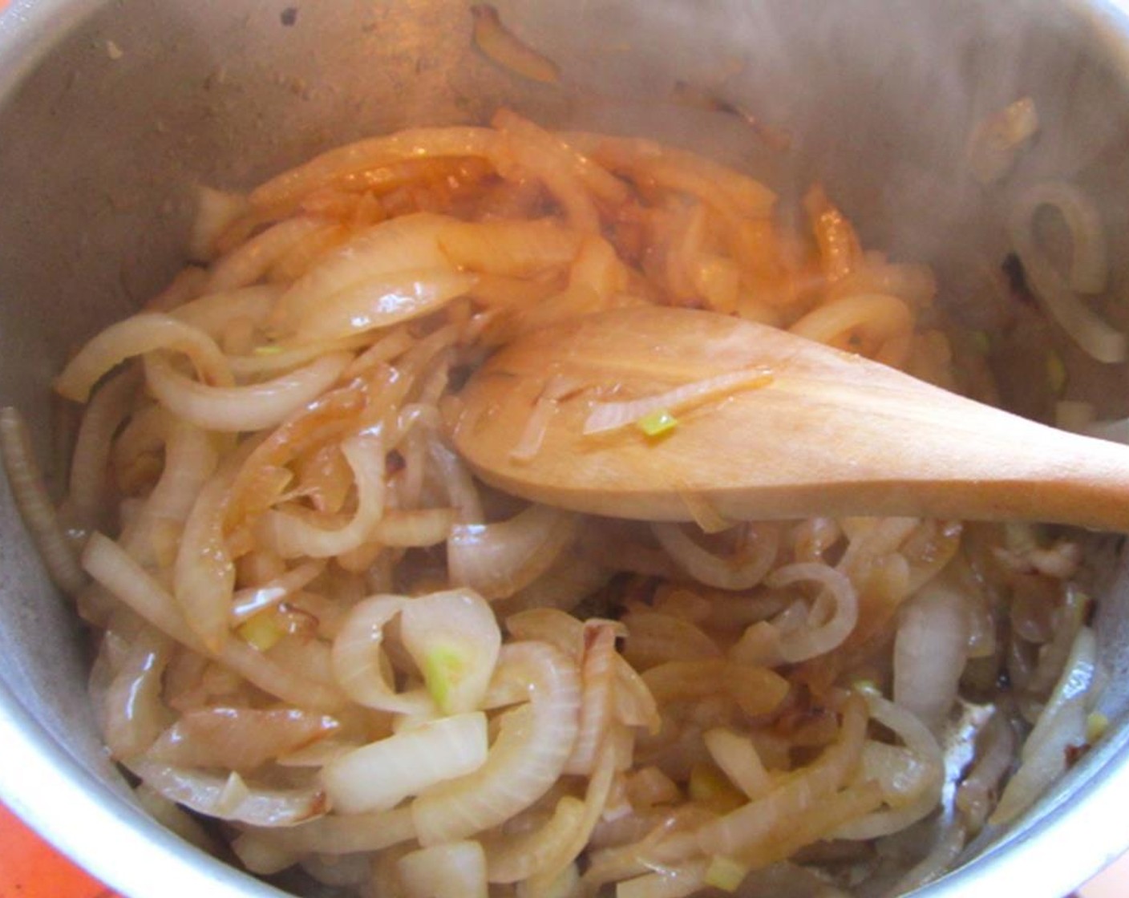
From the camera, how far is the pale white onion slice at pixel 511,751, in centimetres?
approximately 26.9 centimetres

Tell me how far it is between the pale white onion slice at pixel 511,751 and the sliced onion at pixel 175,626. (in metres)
approximately 0.062 metres

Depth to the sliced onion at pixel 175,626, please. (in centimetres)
approximately 27.6 centimetres

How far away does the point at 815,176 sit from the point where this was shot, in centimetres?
approximately 34.2 centimetres

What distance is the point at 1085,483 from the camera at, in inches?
approximately 9.4 inches

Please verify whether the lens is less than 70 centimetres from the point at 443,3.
yes

